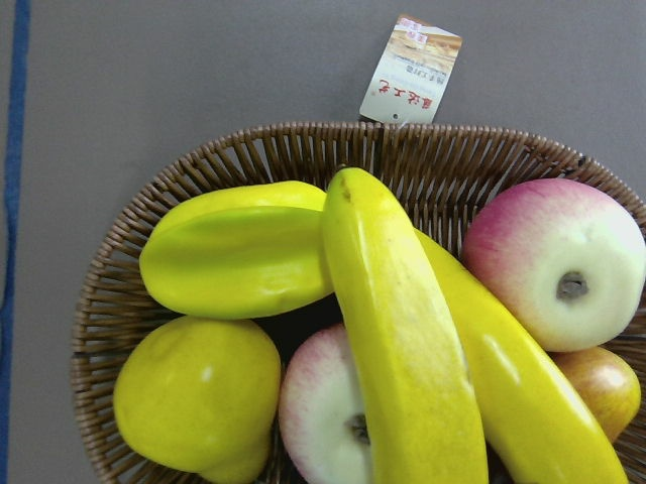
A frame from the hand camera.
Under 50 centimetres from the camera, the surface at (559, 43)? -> Yes
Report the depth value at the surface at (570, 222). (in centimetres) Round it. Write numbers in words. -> Twenty centimetres
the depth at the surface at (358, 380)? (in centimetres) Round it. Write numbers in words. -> Nineteen centimetres
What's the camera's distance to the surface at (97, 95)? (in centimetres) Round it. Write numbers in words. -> Twenty-eight centimetres
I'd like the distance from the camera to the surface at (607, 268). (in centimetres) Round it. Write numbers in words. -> Nineteen centimetres
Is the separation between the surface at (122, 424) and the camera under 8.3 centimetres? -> No
